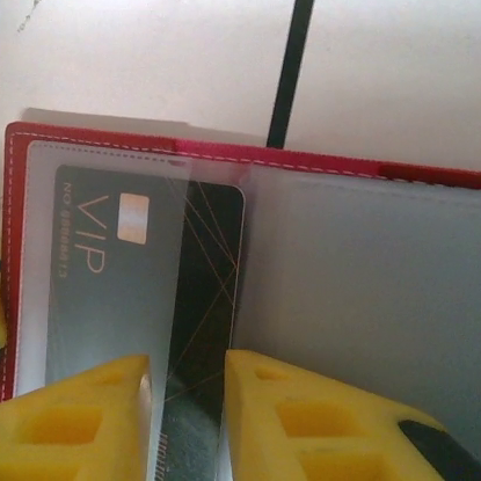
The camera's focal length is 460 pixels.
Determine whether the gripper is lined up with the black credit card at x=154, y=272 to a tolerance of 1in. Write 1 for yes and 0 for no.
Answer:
1
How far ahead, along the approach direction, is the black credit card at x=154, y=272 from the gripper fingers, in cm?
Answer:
About 2cm
